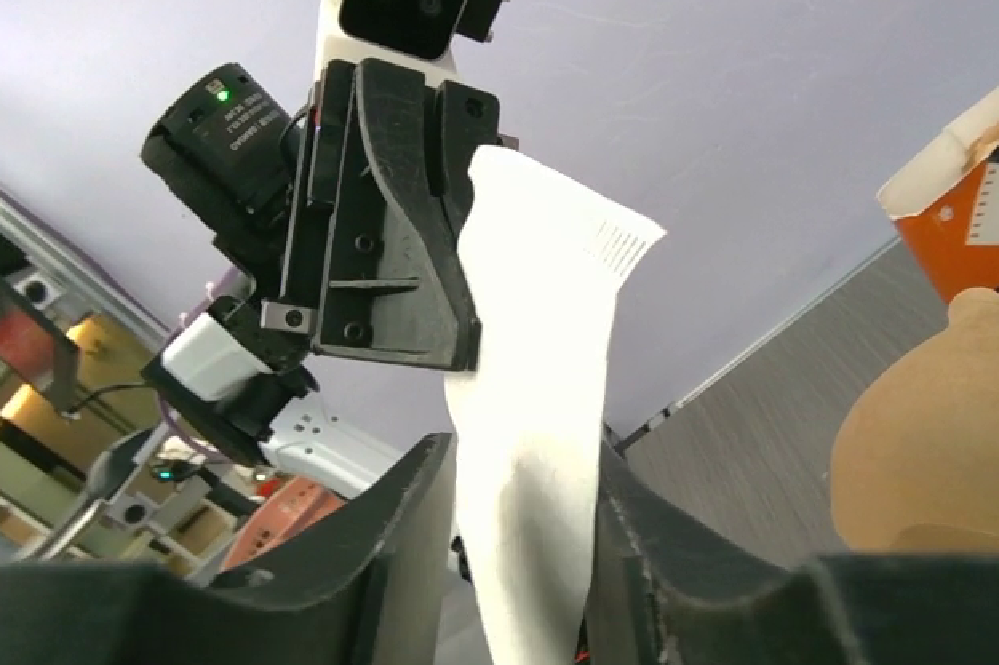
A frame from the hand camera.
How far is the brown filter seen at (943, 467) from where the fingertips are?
12.7 cm
